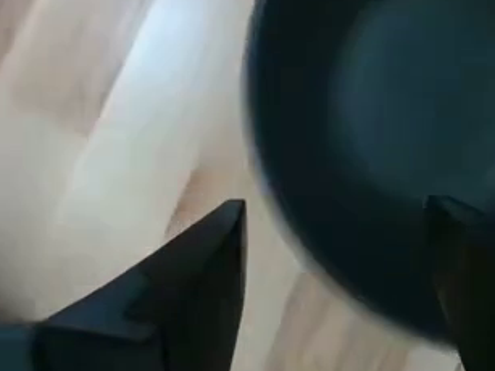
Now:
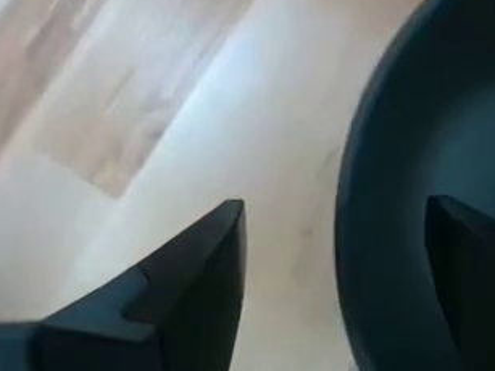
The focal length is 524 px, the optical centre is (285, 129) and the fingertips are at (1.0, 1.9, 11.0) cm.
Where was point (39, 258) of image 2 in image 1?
[28, 200]
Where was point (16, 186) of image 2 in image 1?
out of view
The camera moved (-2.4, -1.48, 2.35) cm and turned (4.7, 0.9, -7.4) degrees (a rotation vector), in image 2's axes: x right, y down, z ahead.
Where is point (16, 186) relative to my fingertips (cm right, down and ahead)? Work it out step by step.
In image 1: out of view, so can't triangulate
Depth ≈ 18.4 cm
Right of the camera = (x - centre x) × depth / focal length = (16 - 285) × 18.4 / 524 = -9.4 cm
Down from the camera = (y - centre y) × depth / focal length = (186 - 129) × 18.4 / 524 = 2.0 cm
From the fingertips = (right, down, depth) - fingertips = (-9.4, 2.0, 18.4) - (1.0, 1.9, 11.0) = (-10.4, 0.1, 7.4) cm
If I closed now, would that point be between the fingertips? no
